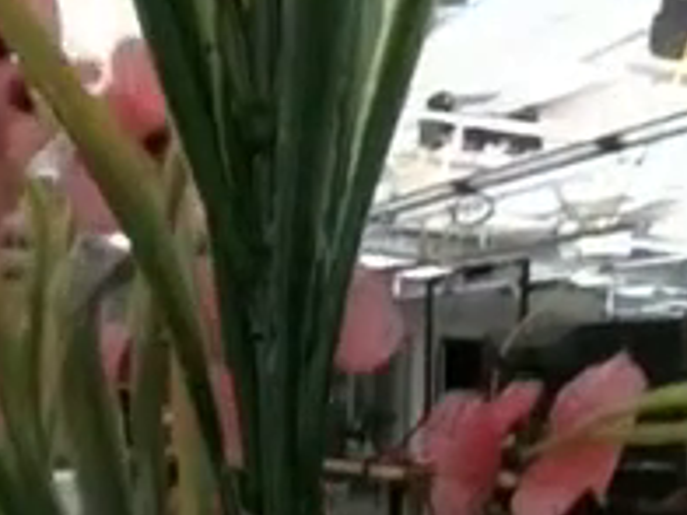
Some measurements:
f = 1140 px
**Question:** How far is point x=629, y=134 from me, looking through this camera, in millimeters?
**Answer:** About 5451 millimeters from the camera.

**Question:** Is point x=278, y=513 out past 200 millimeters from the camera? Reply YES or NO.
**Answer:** NO

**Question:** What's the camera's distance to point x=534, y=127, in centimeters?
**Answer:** Roughly 537.5 centimeters.

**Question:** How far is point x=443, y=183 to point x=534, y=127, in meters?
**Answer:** I'd say 0.477 meters.

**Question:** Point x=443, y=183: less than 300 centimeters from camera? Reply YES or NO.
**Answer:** NO

